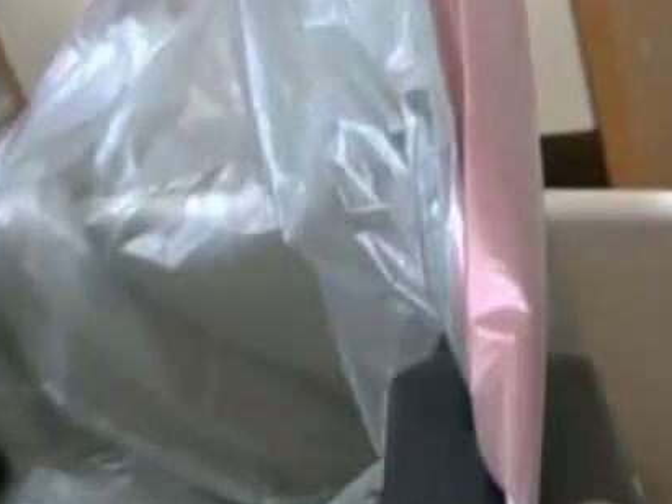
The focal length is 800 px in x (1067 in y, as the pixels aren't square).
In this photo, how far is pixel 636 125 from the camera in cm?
34.2

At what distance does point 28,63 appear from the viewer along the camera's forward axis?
51.5 cm

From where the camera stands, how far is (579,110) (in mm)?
335

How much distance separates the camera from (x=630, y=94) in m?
0.337

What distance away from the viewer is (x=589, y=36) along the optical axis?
32.1 centimetres
